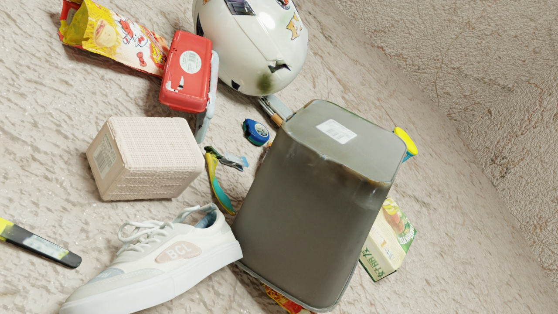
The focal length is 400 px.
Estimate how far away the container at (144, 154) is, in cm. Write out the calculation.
Edges: (86, 157), (204, 157)
True size ≈ 15.3 cm
Size in the image = 204 - 86 = 118 px
Depth = focal length * true size / size in the image = 400 * 15.3 / 118 = 51.9 cm
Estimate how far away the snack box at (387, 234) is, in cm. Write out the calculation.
Edges: (402, 212), (371, 278)
True size ≈ 16.8 cm
Size in the image = sqrt((402 - 371)^2 + (278 - 212)^2) = 73 px
Depth = focal length * true size / size in the image = 400 * 16.8 / 73 = 92.1 cm
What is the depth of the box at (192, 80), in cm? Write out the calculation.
Edges: (212, 44), (195, 139)
True size ≈ 17.2 cm
Size in the image = sqrt((212 - 195)^2 + (139 - 44)^2) = 97 px
Depth = focal length * true size / size in the image = 400 * 17.2 / 97 = 70.9 cm
